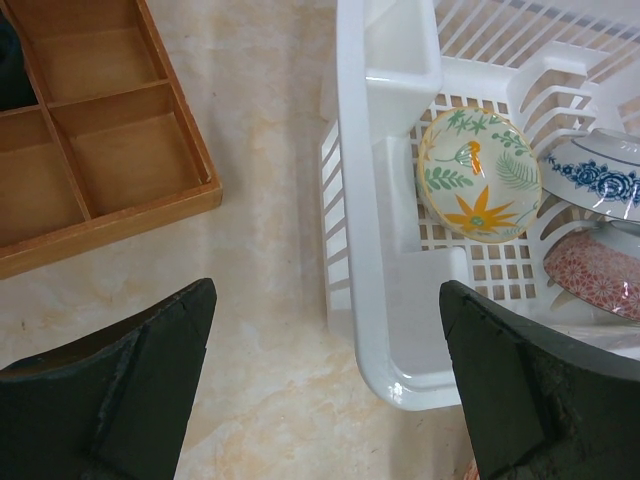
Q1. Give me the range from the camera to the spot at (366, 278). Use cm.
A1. Around 19.0 cm

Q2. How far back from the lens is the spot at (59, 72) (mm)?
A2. Around 293 mm

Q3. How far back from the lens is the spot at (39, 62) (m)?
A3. Around 0.290 m

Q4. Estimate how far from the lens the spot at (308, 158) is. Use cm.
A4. Around 34.6 cm

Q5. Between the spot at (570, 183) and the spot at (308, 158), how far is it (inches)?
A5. Around 9.2 in

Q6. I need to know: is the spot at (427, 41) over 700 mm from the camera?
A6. No

